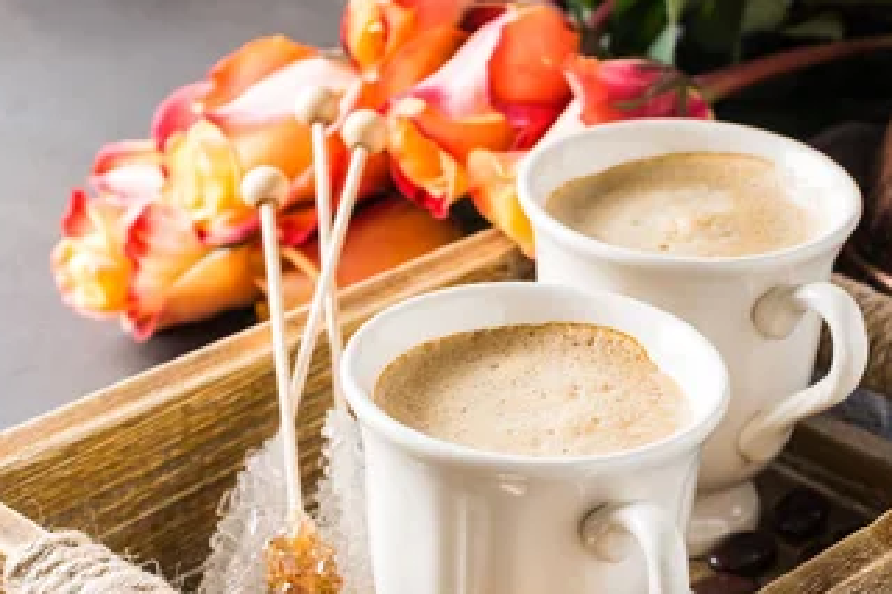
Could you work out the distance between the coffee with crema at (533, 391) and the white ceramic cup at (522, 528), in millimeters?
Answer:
47mm
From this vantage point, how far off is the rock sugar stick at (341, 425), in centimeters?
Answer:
87.4cm
